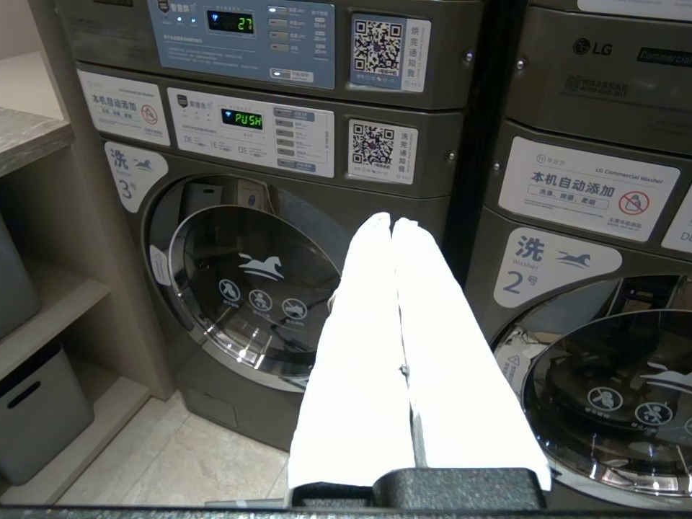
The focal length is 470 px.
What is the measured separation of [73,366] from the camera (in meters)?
1.455

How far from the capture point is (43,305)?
1.114m

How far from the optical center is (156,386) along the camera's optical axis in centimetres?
139.1

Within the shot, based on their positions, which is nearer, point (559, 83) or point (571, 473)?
point (559, 83)

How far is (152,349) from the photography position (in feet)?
4.229

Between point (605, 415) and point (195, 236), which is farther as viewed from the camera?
point (195, 236)

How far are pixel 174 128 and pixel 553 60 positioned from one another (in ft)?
1.893

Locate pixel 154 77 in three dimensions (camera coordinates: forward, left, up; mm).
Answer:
(735, 299, 284)

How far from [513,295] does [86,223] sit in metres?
0.902

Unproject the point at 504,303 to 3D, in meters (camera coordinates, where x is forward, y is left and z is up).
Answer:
(0.749, -0.251, -0.069)

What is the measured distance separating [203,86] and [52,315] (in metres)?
0.727

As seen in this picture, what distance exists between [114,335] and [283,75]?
38.34 inches

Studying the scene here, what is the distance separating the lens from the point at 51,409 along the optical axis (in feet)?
3.887

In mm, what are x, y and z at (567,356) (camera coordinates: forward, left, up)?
(773, -365, -160)

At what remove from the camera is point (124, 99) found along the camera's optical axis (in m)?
0.786

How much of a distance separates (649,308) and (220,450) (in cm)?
110.0

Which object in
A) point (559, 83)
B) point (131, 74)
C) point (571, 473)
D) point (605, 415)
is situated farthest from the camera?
point (571, 473)

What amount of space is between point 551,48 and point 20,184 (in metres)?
1.101

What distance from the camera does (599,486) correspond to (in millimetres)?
878

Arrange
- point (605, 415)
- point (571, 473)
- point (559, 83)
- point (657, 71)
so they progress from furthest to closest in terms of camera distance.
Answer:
point (571, 473)
point (605, 415)
point (559, 83)
point (657, 71)

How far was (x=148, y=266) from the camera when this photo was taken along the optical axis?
1.043 m

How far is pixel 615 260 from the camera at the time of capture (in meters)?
0.636
